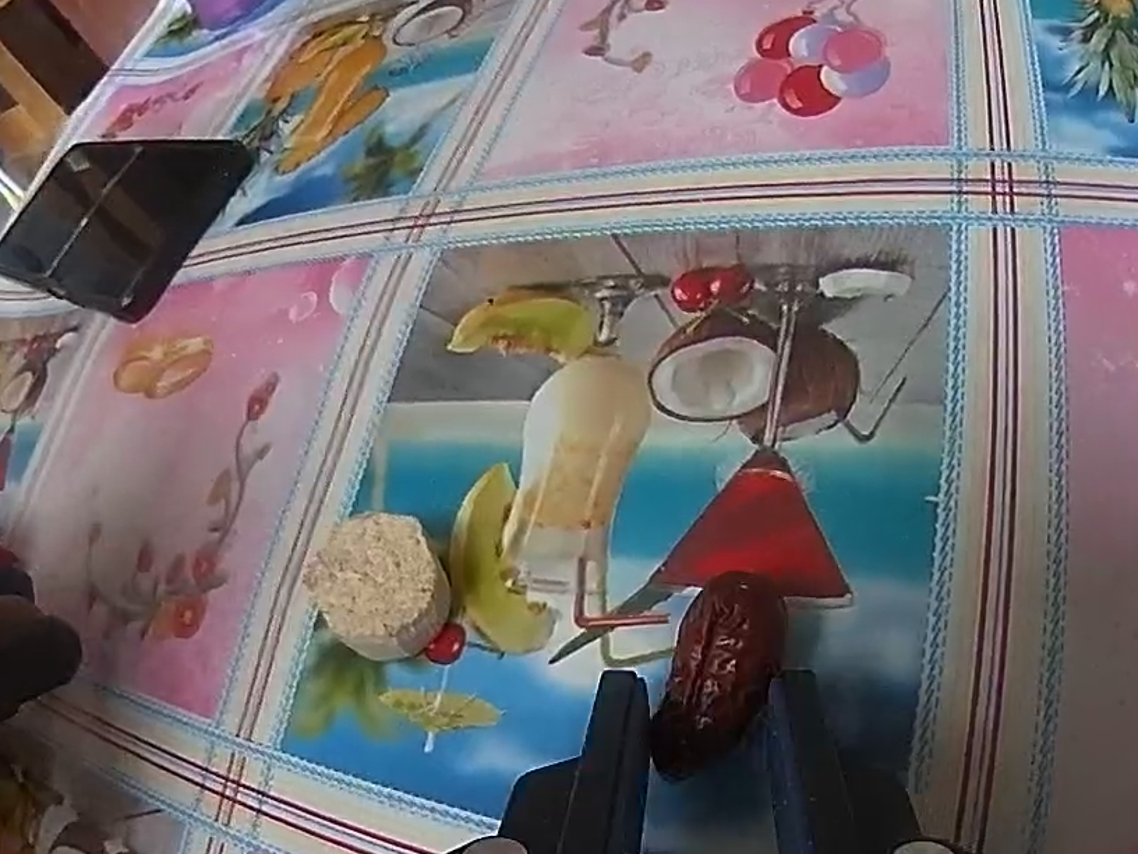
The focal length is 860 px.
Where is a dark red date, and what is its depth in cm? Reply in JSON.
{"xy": [731, 630], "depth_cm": 12.6}
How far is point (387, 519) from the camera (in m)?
0.157
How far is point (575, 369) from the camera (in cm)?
17.8
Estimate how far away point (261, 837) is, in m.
0.150
